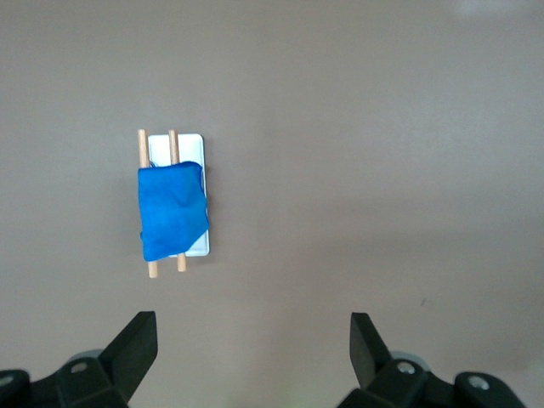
What's the depth of the spot at pixel (409, 189) in this frame? Round it.
approximately 67 cm
distance camera the towel seen at (172, 208)
Round it.
approximately 54 cm
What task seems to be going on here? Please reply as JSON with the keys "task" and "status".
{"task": "possibly picking up or rearranging a small group of items on a flat surface", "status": "nothing is held between the visible gripper fingers"}
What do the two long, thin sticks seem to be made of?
Light-coloured wood
Depth estimate for the spot at pixel (36, 322), please. Round it.
approximately 68 cm
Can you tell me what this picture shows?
Two black gripper fingers reach in from the bottom of the view over a plain greyish surface, where a blue cloth lies over two wooden sticks and a white rectangular object.
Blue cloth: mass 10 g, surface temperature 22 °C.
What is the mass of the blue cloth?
The blue cloth has a mass of 10 g.
